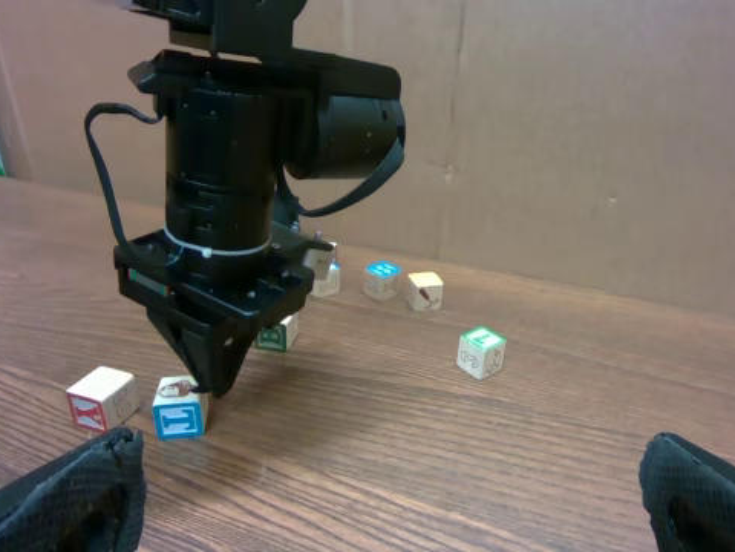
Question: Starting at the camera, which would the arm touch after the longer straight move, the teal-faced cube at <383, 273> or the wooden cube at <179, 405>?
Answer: the teal-faced cube

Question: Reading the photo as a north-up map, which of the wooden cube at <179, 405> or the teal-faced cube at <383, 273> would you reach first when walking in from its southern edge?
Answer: the wooden cube

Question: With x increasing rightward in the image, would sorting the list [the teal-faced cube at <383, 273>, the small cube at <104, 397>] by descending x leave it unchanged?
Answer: yes

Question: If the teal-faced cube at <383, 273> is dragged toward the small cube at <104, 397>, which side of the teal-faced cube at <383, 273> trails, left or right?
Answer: right

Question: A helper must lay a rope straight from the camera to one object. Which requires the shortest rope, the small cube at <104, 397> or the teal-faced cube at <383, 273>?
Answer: the small cube

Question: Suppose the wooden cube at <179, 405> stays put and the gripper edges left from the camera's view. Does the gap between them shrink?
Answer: yes

